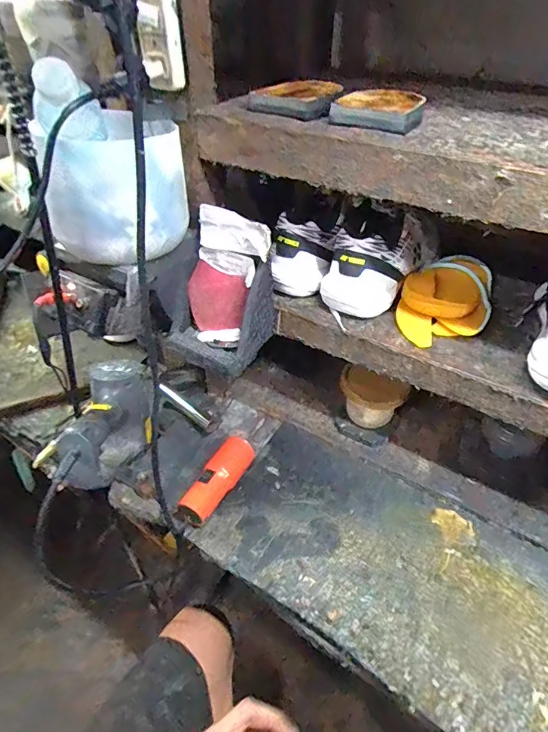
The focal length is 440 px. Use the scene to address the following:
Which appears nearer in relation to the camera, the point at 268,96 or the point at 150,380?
the point at 268,96

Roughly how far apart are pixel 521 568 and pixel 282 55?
0.789 metres

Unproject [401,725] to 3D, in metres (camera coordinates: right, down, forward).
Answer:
(0.252, 0.706, 0.872)

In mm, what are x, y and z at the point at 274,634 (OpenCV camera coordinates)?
(2, 627, 1035)

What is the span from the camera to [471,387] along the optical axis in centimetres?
45.9

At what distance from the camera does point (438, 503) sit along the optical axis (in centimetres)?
57.9

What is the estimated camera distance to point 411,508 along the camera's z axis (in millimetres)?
576

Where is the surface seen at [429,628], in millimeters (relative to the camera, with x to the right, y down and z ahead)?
(166, 279, 472)

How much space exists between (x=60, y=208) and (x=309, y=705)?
1.056 m

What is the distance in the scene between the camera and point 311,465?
0.626 metres

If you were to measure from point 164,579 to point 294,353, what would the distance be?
69.3 cm

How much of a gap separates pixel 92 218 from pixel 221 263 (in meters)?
0.154

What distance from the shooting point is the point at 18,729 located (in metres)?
0.924

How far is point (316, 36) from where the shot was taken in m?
0.625

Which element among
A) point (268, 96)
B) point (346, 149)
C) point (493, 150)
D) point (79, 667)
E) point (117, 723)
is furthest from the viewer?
point (79, 667)

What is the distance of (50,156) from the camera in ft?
1.229

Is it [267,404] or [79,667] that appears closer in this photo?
[267,404]

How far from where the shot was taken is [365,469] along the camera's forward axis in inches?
24.36

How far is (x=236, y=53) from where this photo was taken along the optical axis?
0.655 metres

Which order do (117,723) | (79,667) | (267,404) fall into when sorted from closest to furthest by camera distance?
(117,723), (267,404), (79,667)

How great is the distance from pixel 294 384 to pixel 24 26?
0.557 m

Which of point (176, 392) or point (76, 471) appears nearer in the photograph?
point (76, 471)

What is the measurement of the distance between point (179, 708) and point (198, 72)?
2.303 ft
